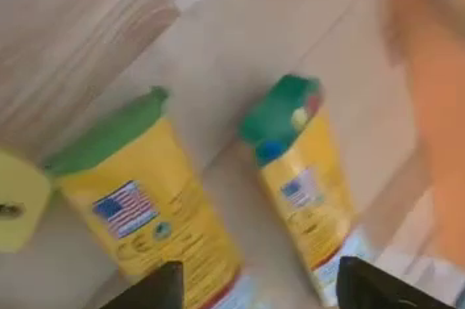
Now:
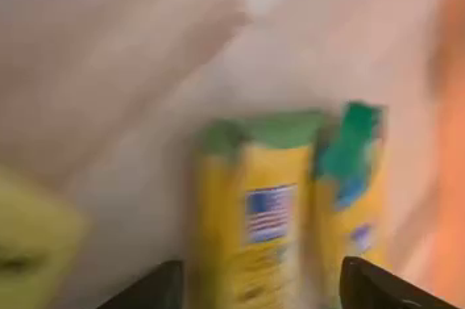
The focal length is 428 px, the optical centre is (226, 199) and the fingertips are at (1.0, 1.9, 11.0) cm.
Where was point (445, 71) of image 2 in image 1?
[404, 34]
